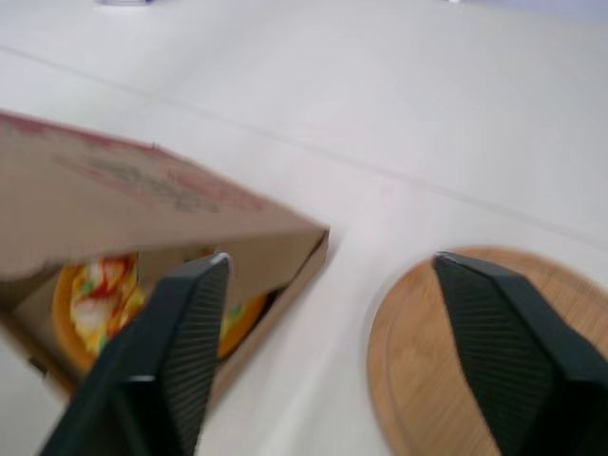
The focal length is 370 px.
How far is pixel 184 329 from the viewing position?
0.065m

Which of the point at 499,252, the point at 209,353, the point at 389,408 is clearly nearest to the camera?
the point at 209,353

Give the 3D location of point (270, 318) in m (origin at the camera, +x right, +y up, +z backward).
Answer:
(-0.025, -0.063, -0.262)

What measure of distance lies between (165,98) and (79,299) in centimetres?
27.1

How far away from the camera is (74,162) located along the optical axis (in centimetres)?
19.1

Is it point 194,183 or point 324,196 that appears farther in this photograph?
point 324,196

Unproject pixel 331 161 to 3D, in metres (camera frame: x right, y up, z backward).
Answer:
(0.026, 0.067, -0.369)

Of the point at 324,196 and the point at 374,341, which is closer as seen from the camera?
the point at 374,341

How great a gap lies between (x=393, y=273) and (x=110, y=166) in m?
0.213

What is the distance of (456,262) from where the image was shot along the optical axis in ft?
0.309

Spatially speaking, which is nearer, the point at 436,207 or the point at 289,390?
the point at 289,390

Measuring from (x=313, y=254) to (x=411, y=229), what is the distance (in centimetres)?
9.9

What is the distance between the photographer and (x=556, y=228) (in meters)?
0.309

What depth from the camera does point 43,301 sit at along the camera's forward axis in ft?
1.002

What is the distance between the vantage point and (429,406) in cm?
23.3

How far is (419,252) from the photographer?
305 millimetres

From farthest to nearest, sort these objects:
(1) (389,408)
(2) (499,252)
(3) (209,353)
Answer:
(2) (499,252) > (1) (389,408) > (3) (209,353)

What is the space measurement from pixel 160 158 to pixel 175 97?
0.174 metres

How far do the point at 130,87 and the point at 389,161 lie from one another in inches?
13.37

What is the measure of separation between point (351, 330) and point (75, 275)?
0.723 ft

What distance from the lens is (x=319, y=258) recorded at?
288 mm

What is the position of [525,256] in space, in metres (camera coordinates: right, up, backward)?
(0.174, -0.021, -0.290)

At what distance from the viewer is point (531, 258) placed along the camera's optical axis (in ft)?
0.948
